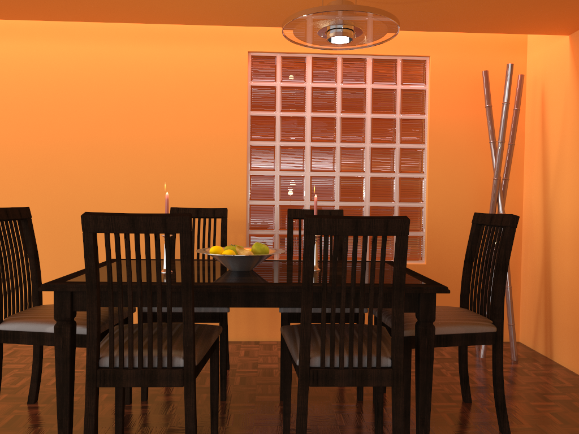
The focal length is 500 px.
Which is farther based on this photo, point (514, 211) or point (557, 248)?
point (514, 211)

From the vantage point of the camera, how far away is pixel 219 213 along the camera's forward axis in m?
2.47

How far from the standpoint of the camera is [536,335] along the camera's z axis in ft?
9.40

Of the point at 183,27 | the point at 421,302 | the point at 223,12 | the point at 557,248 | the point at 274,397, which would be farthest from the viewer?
the point at 183,27

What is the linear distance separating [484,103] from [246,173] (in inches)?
58.4

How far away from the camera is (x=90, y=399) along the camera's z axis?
1.35 metres

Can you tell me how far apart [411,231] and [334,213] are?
744mm

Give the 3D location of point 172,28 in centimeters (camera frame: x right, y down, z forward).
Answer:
(-68, -110, 292)

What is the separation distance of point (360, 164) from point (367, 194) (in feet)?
0.61

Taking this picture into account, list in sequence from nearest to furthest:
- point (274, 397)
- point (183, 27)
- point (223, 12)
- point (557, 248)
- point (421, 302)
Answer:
point (421, 302) → point (274, 397) → point (223, 12) → point (557, 248) → point (183, 27)

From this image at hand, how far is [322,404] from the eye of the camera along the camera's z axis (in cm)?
207

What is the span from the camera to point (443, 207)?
9.90ft

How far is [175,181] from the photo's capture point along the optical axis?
9.66ft

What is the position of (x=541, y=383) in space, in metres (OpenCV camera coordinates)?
(1.18, 0.78, 2.34)

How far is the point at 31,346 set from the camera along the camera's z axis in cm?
283

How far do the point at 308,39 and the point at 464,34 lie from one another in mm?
1469

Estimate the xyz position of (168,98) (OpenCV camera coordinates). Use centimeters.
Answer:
(-71, -70, 293)

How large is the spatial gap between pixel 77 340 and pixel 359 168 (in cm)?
187

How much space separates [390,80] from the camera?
118 inches

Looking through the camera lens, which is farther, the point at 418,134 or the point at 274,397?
the point at 418,134

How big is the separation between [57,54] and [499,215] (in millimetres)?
2533

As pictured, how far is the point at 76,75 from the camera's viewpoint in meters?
2.90
